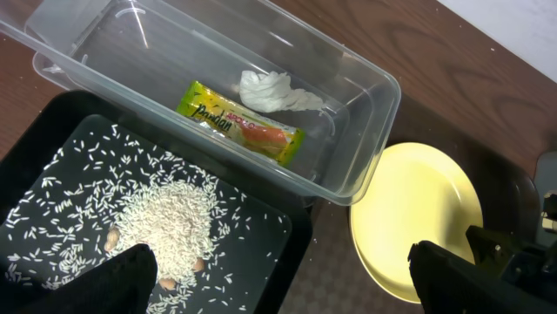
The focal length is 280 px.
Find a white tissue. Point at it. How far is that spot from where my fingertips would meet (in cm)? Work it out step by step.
Where the fingertips would meet: pixel (278, 257), depth ≈ 9.5 cm
White tissue: pixel (267, 95), depth ≈ 30.3 cm
Ahead = object depth − fingertip depth = 30.3 − 9.5 = 20.8 cm
Right of the fingertips ≈ -1.4 cm
Down from the fingertips ≈ -10.0 cm
Straight-line distance = √(ahead² + right² + down²) = √(20.8² + (-1.4)² + (-10.0)²) = 23.1 cm
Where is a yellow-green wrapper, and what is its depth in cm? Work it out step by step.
Location: (271, 139)
Edges: (185, 94), (297, 150)
Apparent size = √((297 − 185)² + (150 − 94)²) = 125 px
Real size ≈ 13.3 cm
Depth = focal length × real size ÷ apparent size = 280 × 13.3 ÷ 125 = 29.8 cm
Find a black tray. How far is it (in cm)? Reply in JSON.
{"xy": [78, 116], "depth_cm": 28.1}
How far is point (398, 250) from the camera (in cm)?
33.9
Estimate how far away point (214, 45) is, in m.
0.335
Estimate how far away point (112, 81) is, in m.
0.201
